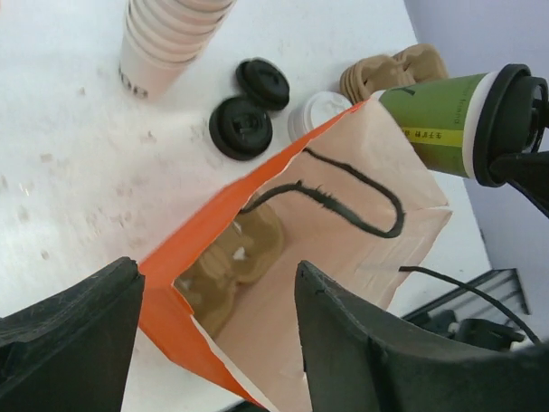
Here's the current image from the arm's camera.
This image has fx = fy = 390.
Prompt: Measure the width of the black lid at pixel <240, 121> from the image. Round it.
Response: about 8 cm

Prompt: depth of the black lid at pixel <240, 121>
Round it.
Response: about 52 cm

